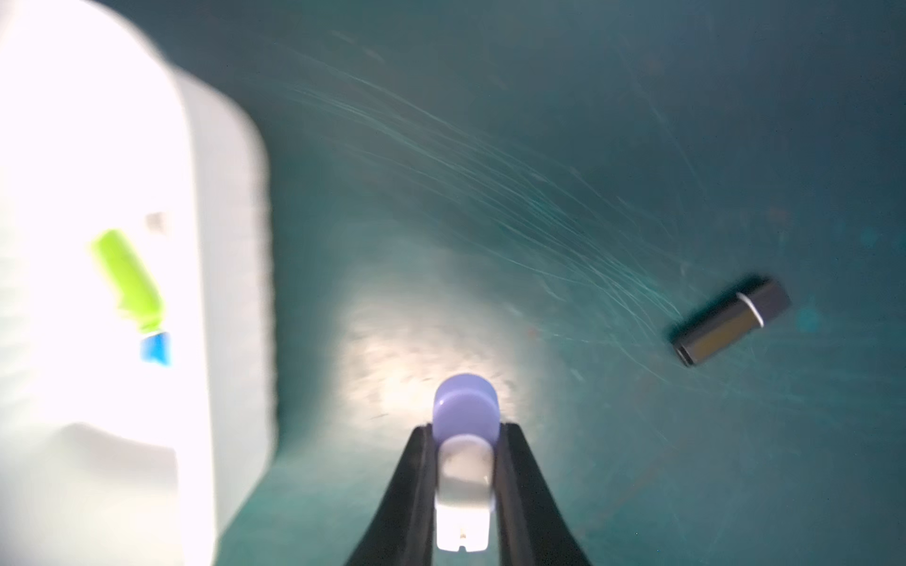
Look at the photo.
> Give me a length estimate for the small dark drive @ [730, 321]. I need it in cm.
6.4 cm end to end.
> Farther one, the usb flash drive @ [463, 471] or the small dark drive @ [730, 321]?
The small dark drive, I'd say.
